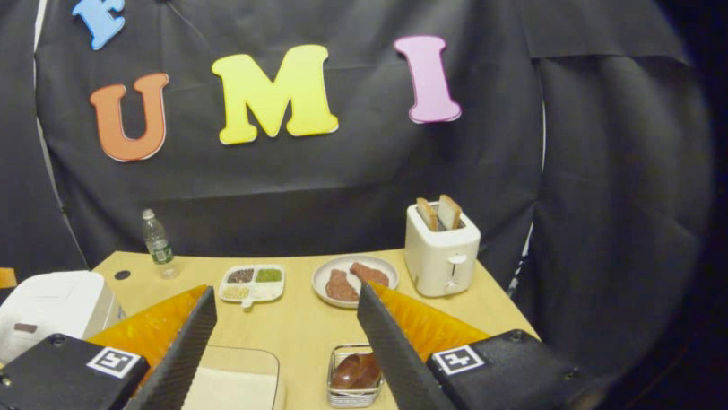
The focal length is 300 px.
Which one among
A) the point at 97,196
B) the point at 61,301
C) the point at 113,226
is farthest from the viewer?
the point at 113,226

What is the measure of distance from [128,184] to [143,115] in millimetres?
272

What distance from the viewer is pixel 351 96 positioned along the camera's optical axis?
78.8cm

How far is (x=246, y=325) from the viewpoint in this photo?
0.521m

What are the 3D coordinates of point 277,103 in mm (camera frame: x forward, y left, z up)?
(757, 239, 332)

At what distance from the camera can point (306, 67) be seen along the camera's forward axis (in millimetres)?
742

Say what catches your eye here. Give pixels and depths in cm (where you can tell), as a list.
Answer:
- white toaster (441, 252): 54.7 cm
- water bottle (156, 237)
- cooker (48, 302)
- wire chopstick holder (355, 388)

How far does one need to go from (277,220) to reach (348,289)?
0.356 m

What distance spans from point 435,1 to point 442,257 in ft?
2.982

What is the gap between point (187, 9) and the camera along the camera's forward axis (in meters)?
0.583

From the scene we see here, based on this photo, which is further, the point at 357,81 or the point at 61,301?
the point at 357,81

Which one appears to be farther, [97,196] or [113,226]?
[113,226]

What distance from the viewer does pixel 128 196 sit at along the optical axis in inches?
28.31

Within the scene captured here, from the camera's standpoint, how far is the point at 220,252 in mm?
851

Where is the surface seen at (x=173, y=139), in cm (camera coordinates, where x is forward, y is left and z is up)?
(71.4, 56.9, 22.3)

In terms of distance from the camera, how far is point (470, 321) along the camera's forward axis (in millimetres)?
514

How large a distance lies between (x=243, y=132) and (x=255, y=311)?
563 mm

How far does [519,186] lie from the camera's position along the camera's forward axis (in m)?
0.977
